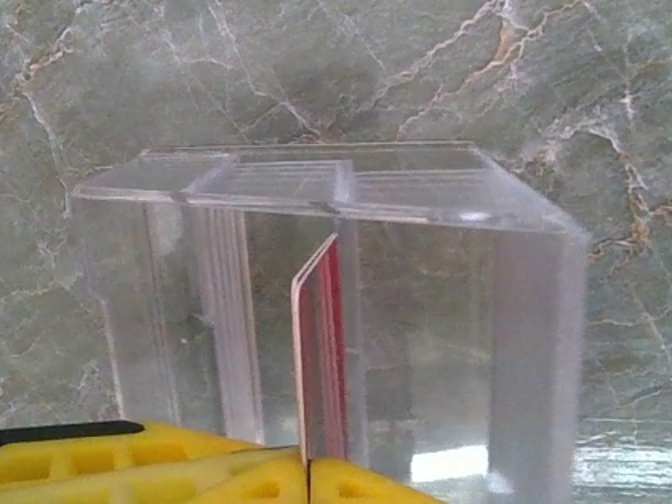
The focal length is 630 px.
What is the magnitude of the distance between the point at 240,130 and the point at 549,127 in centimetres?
7.5

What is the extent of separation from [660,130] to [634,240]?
0.92 inches

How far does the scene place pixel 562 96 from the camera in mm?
132

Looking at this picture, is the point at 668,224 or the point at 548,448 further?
the point at 548,448

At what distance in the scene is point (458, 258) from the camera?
0.489 ft

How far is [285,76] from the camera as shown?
15.3cm

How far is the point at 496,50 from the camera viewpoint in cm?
13.4

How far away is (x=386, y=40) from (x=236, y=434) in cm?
12.2

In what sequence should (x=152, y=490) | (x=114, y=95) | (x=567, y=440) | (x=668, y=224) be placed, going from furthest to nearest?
(x=114, y=95), (x=567, y=440), (x=668, y=224), (x=152, y=490)

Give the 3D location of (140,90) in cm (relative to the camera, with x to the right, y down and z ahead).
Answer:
(-5.4, -4.5, 17.0)

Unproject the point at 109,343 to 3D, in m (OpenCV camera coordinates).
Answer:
(-0.074, 0.030, 0.200)

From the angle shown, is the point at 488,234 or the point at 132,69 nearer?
the point at 488,234

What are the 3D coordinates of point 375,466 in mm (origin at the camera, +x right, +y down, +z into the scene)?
(11, 59, 173)

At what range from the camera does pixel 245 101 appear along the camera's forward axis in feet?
0.522

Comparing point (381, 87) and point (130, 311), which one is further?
point (130, 311)

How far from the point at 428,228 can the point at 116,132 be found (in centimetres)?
9.4

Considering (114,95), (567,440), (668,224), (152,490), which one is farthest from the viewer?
(114,95)

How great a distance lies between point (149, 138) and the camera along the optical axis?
0.173 metres

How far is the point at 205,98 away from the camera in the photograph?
163mm

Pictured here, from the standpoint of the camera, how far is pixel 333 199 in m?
0.148

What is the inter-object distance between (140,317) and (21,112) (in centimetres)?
7.3

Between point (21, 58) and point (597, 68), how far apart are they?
6.20 inches

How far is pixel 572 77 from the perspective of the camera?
131mm
